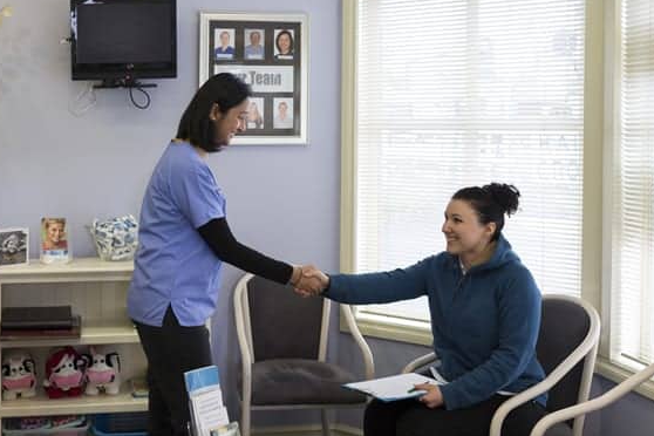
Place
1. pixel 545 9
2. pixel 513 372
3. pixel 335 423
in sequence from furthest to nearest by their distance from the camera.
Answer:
pixel 335 423 → pixel 545 9 → pixel 513 372

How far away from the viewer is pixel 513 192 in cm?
293

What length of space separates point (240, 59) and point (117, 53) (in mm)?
513

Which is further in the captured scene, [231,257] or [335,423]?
[335,423]

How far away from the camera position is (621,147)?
329 centimetres

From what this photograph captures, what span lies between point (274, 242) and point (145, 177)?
613 mm

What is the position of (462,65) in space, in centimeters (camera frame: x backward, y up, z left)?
(-370, 61, -54)

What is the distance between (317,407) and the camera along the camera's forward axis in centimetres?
350

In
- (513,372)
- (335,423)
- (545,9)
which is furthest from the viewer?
(335,423)

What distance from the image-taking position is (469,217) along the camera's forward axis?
9.48ft

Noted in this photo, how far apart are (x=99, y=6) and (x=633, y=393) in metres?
2.51

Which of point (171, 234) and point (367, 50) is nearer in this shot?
point (171, 234)

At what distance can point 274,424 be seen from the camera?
13.5 feet

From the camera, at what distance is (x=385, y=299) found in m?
3.18

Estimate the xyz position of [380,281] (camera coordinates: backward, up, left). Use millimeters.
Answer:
(-3183, -218, -182)

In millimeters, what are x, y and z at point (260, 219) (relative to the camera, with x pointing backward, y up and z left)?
(-4034, -8, 286)

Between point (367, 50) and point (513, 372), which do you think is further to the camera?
point (367, 50)

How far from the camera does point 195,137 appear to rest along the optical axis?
2.82 m

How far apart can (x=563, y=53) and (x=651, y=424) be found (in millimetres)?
1363

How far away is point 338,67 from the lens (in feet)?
13.1

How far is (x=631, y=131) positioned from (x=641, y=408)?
95cm

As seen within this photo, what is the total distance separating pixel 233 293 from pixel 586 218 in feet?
4.90

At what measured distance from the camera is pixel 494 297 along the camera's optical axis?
9.36 feet
